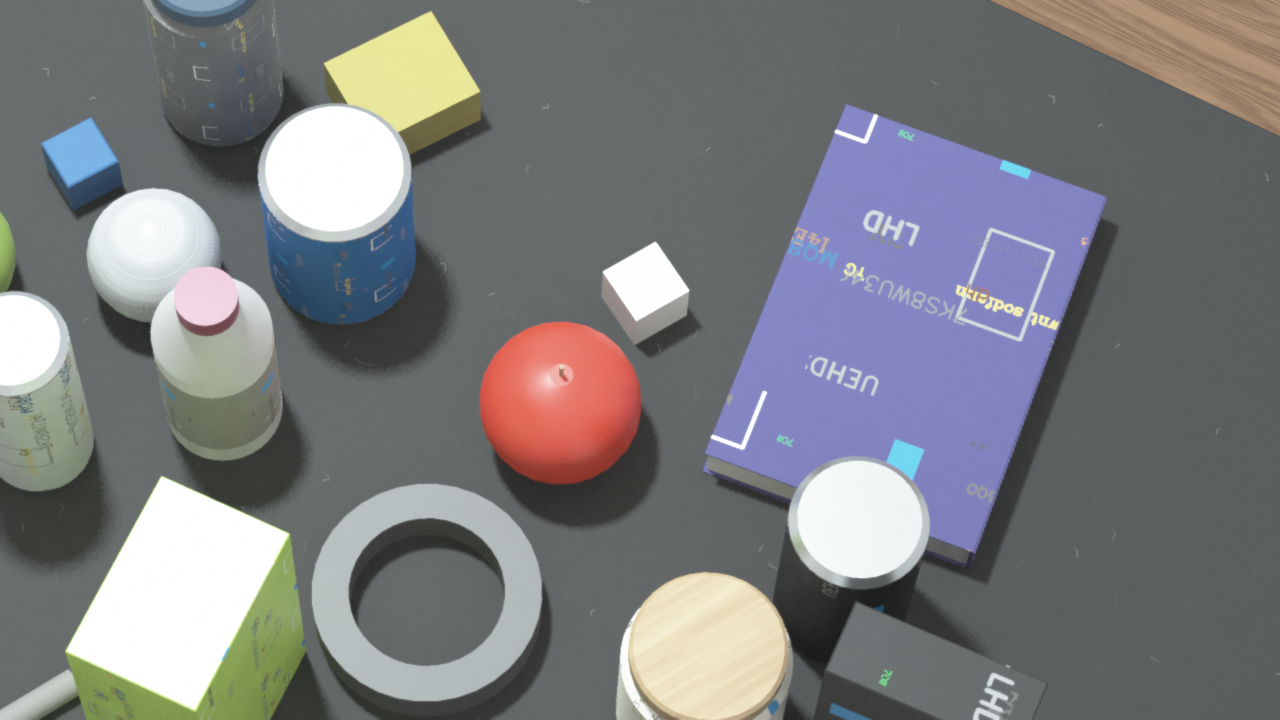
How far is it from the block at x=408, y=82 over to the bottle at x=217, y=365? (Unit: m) 0.22
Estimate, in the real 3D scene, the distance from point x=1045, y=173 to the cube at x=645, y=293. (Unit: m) 0.23
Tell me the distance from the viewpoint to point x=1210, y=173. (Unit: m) 2.09
